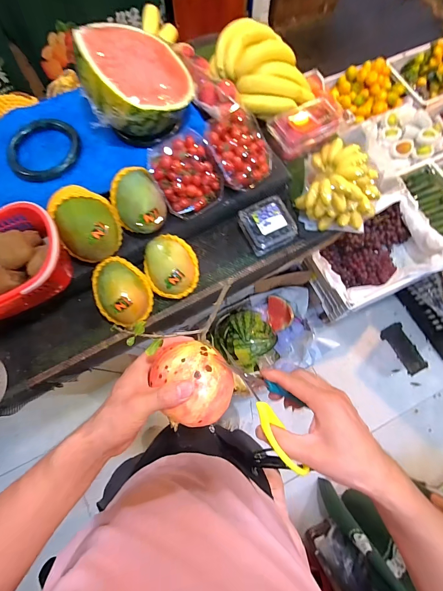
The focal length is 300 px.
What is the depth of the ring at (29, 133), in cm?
63.2
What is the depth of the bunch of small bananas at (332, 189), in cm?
69.0
